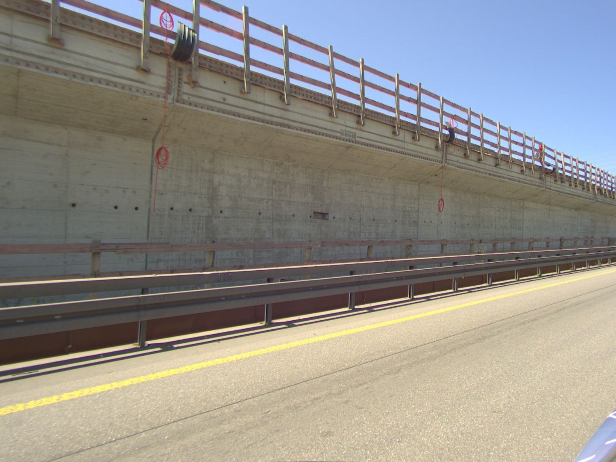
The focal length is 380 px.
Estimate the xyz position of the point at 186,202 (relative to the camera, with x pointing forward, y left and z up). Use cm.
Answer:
(885, 279, 64)

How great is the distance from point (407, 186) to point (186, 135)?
8472 mm

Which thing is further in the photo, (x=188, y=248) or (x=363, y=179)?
(x=363, y=179)

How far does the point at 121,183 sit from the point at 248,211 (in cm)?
307

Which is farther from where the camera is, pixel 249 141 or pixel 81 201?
pixel 249 141

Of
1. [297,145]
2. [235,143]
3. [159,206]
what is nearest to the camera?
[159,206]

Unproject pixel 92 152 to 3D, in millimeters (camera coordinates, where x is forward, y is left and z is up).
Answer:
(7622, 4269, 1495)

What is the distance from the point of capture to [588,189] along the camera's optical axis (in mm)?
25098

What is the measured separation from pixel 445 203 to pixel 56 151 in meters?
13.5

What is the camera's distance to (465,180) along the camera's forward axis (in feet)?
52.3

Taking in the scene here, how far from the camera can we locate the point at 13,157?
270 inches

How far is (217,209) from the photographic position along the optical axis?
368 inches

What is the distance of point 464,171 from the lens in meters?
15.0

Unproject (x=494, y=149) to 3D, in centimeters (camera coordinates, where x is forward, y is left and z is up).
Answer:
(1644, -811, 341)

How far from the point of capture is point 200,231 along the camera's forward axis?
910cm

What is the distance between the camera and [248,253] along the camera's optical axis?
9.92 metres

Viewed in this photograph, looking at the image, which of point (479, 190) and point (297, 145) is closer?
point (297, 145)

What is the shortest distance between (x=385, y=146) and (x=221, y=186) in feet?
17.5

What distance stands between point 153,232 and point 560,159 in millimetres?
22053

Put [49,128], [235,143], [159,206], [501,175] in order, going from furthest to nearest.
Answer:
1. [501,175]
2. [235,143]
3. [159,206]
4. [49,128]

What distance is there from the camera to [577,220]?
26.8 metres

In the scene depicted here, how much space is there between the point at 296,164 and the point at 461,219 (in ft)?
30.4

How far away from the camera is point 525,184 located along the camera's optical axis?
18.8 m
